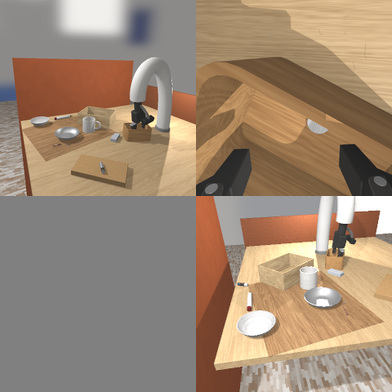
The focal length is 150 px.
Q: Checking: how far is point (348, 82) from my camera right now? Answer in cm.
A: Close to 11.8 centimeters.
Q: Checking: how far is the bin located at (282, 129) from my camera right now? Answer in cm.
A: Close to 13.9 centimeters.
Q: Checking: how far is point (202, 40) from my camera right now? Answer in cm.
A: Close to 13.4 centimeters.
Q: Checking: how far is point (269, 99) from my camera right now? Answer in cm.
A: Close to 13.3 centimeters.
Q: Checking: how far is point (312, 34) from my camera right now? Answer in cm.
A: Close to 11.3 centimeters.
Q: Checking: how far is point (340, 78) from my camera right now? Answer in cm.
A: Close to 11.8 centimeters.
